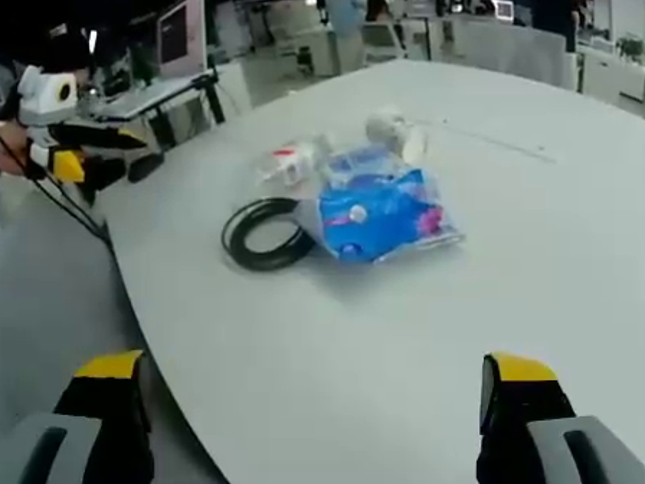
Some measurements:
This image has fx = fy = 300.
Give me the depth of the pouch at pixel 382,209. [mm] Just the number.
305
depth of pixel 503,337
[mm] Just the number.
213
the depth at pixel 55,156 in mm? Just the number.
222
Looking at this photo, what's the depth of pixel 220,323 in mm? Just the number.
275
